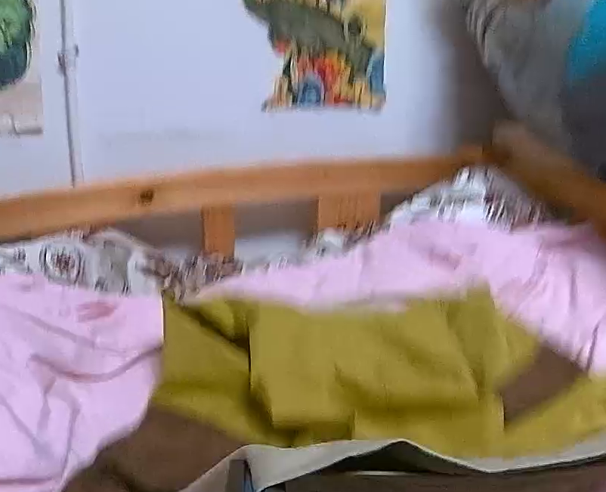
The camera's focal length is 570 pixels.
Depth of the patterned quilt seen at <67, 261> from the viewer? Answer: roughly 69.5cm
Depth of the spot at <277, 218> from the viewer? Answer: roughly 92.1cm
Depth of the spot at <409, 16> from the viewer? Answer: roughly 98.2cm
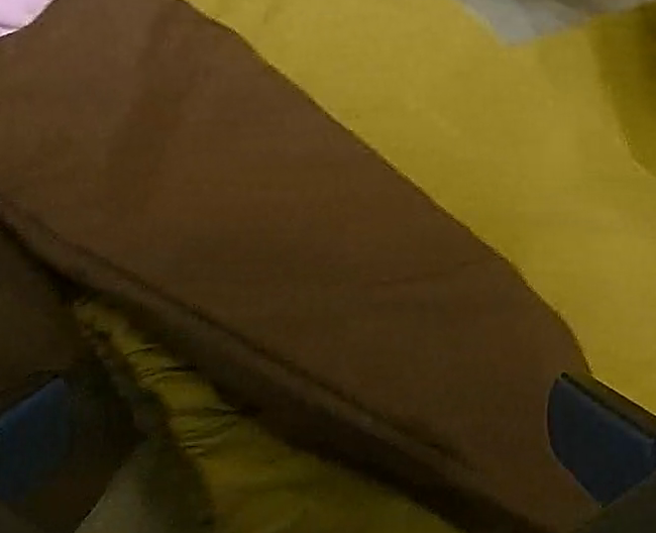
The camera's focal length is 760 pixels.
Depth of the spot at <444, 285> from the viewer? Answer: roughly 22.4cm
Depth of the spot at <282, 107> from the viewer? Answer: roughly 25.7cm
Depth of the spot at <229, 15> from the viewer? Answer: roughly 27.2cm
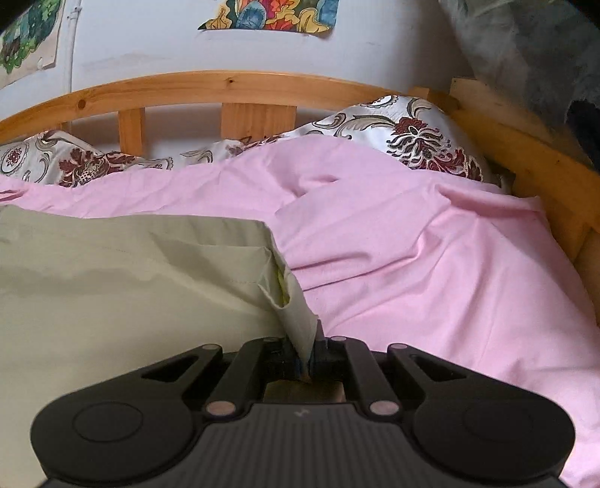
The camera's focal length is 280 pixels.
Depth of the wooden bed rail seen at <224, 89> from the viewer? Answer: roughly 35.5cm
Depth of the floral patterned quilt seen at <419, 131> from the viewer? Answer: roughly 26.8cm
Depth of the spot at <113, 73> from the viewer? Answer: roughly 34.1cm
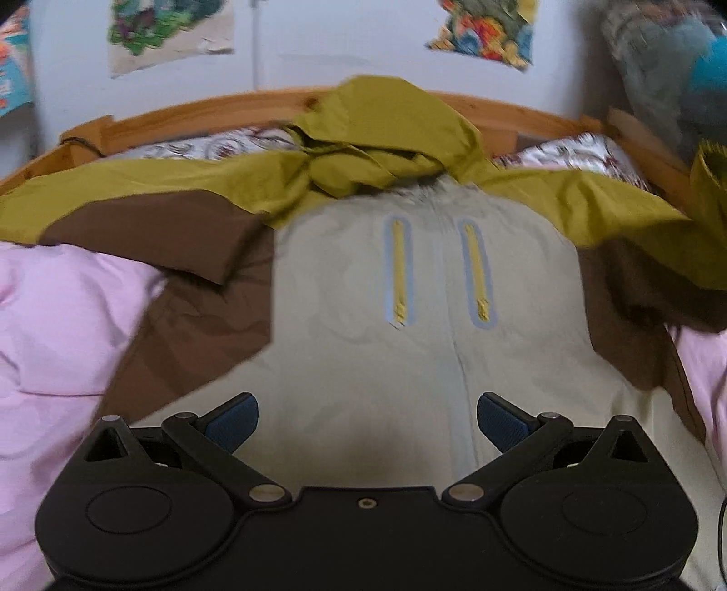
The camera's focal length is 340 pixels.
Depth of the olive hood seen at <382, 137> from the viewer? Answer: roughly 43.9cm
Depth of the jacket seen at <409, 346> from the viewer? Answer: roughly 31.7cm
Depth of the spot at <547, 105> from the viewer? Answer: roughly 58.1cm
